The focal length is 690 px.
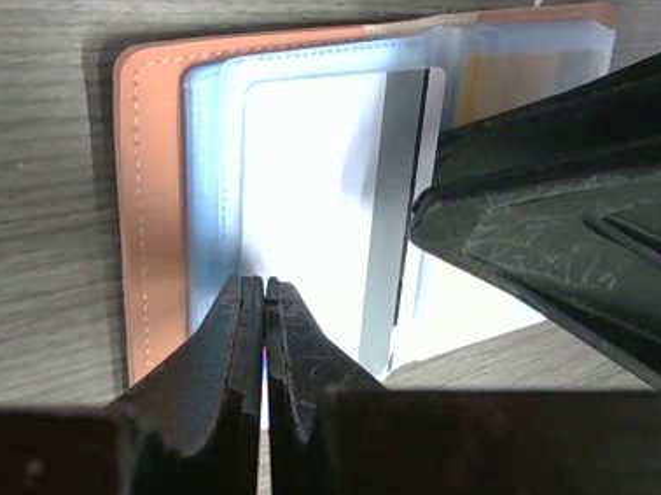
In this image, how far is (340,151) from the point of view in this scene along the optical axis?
15.9 cm

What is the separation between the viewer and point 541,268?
153mm

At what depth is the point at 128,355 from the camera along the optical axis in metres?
0.15

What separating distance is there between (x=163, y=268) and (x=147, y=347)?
0.066 ft

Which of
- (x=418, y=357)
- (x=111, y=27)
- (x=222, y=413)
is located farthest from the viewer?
(x=418, y=357)

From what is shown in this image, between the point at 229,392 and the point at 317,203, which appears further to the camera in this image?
the point at 317,203

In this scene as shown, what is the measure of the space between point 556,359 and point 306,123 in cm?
18.1

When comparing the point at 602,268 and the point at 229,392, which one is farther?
the point at 602,268

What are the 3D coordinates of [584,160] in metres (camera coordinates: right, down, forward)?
(0.051, -0.018, 0.142)

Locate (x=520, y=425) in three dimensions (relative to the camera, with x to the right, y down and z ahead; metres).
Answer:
(0.009, 0.009, 0.034)

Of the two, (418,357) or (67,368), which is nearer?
(67,368)

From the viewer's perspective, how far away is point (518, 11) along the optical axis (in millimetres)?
185

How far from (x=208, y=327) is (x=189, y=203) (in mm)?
41

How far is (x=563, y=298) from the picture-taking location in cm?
15.6

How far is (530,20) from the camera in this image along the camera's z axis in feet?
0.62

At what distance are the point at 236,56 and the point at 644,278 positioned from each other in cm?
9.7

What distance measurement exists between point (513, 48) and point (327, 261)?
0.07 meters

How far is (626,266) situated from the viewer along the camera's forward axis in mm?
149

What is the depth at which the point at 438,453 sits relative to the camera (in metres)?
0.03

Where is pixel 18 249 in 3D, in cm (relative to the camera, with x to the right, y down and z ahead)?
(-6.1, 0.0, 12.9)

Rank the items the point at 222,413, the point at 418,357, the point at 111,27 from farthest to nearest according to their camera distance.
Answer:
the point at 418,357, the point at 111,27, the point at 222,413

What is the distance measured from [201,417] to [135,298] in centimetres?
7.7

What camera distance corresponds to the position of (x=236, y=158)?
0.14 metres
